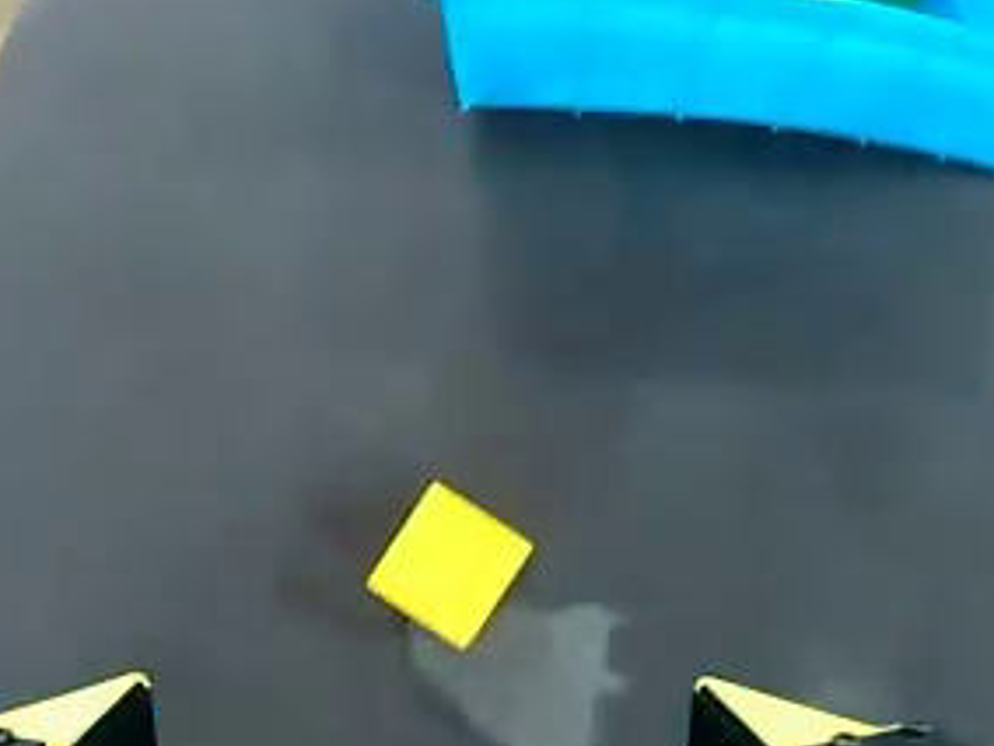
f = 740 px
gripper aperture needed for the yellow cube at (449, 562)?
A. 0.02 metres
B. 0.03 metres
B
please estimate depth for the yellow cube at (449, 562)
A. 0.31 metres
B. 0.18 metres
B
